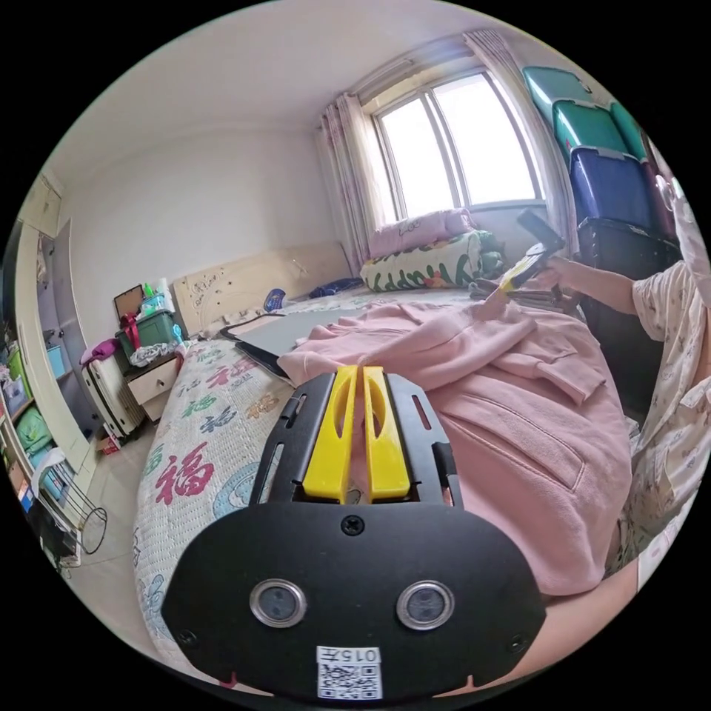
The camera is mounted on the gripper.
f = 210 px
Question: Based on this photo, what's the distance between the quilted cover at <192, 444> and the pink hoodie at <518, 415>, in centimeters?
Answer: 55.4 cm

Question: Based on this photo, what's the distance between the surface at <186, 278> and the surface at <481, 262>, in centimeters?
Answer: 277.2 cm

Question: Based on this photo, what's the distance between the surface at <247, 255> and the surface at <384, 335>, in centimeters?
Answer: 241.7 cm

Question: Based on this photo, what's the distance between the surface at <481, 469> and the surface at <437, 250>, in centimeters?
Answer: 145.4 cm

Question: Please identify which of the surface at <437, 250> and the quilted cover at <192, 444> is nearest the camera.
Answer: the quilted cover at <192, 444>

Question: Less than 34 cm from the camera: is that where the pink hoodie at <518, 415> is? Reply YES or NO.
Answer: YES

